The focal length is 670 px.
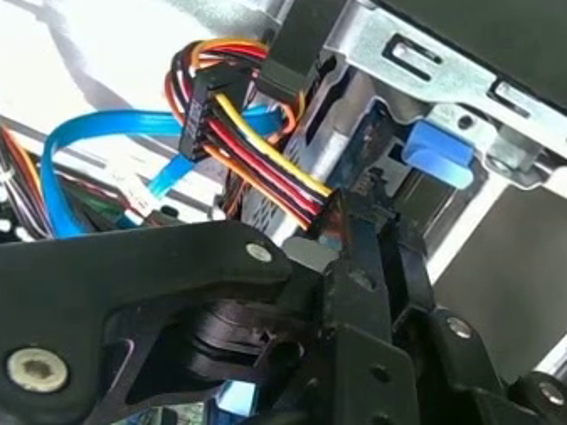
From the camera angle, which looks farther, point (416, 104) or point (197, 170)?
point (197, 170)

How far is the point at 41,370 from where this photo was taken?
0.240 ft

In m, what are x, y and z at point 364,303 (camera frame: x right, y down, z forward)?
(0.014, 0.016, 0.117)

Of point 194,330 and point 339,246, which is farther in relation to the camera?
point 339,246

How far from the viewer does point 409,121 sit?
15.5 cm

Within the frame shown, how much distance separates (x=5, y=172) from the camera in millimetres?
247

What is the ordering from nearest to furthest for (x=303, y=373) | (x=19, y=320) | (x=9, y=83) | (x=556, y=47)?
(x=19, y=320)
(x=303, y=373)
(x=556, y=47)
(x=9, y=83)

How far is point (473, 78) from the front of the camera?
0.137m

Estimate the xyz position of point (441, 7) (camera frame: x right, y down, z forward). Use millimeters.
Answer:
(30, -38, 127)

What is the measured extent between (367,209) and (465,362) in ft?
0.163

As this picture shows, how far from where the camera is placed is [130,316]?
9.1 cm

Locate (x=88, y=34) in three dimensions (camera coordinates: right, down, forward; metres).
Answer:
(-0.084, -0.077, 0.303)

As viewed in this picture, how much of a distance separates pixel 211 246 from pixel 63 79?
22.8 centimetres

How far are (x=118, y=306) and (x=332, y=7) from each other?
0.074 m

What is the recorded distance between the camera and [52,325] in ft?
0.261

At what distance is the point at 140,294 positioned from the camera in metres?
0.092

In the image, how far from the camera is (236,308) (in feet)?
0.361

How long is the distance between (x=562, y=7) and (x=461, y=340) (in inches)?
2.60

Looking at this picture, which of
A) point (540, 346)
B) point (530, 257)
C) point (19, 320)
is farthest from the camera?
point (530, 257)

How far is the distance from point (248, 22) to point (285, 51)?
0.174 meters

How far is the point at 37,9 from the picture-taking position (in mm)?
297

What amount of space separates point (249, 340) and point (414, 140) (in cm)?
6.6

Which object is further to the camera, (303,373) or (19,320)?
(303,373)
